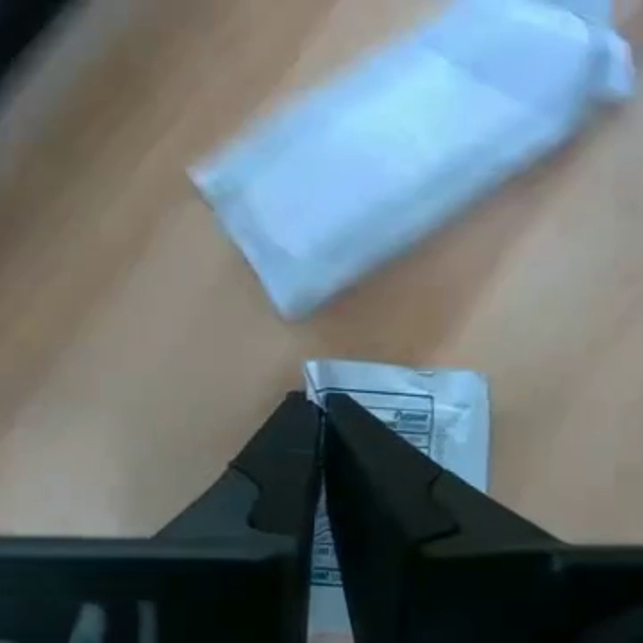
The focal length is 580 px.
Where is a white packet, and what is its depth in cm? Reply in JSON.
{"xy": [361, 168], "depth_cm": 10.5}
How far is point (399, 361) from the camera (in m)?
0.109
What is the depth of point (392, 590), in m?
0.068
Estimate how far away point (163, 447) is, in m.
0.104
